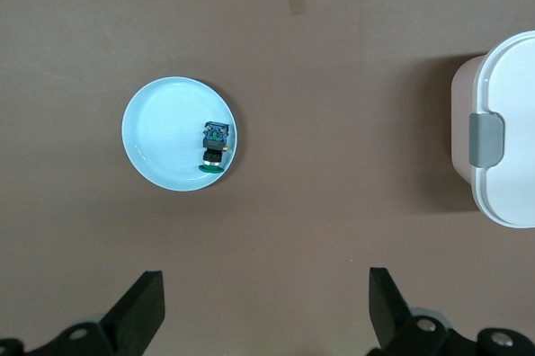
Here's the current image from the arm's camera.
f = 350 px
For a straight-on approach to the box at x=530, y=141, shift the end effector 11.4 inches to the right and 1.7 inches up.
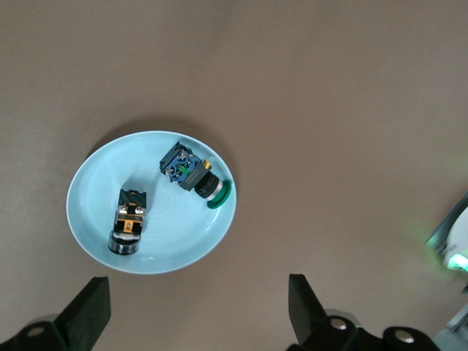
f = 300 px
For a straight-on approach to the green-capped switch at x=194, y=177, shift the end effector 0.7 inches to the left and 1.5 inches up.
